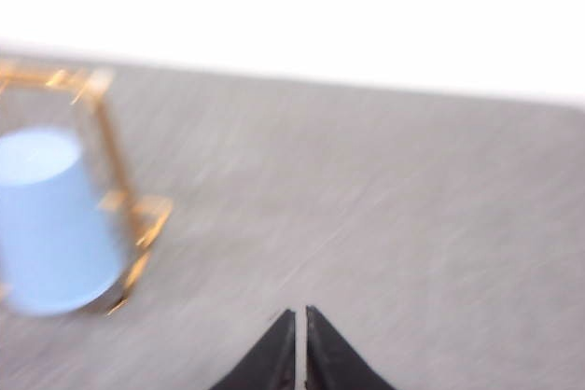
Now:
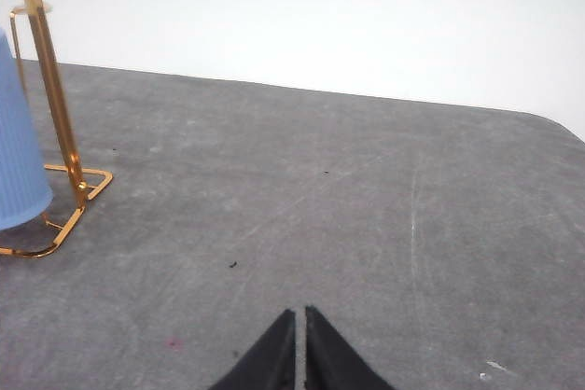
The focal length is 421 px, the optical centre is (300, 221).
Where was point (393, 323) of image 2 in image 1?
[408, 381]
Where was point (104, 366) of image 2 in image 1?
out of view
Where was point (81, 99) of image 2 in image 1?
[128, 111]
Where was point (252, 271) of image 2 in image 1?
hidden
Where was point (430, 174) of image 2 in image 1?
[459, 198]
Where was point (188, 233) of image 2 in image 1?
[233, 280]
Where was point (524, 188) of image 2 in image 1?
[553, 214]
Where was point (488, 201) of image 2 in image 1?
[513, 234]
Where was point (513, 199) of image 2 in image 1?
[539, 229]
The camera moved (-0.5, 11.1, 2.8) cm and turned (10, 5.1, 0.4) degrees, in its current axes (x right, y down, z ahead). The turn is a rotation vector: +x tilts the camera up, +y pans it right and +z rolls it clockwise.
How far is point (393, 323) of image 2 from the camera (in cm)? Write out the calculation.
Same point in image 1: (408, 381)
Lens distortion: small
With the camera's turn undone = (408, 381) rotated by (-10, -5.1, -0.4) degrees = (378, 467)
Disparity in y = 467 - 323 = 144 px
Pixels from centre = 467 - 221 = 246 px
Depth = (focal length * move down - pixels from centre * move ahead) / disparity = (421 * 11.1 - 246 * 2.8) / 144 = (4673.1 - 688.8) / 144 = 3984.3 / 144 = 27.7 cm
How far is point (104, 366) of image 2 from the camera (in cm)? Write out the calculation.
Same point in image 1: out of view, so can't triangulate
Depth: about 23.2 cm
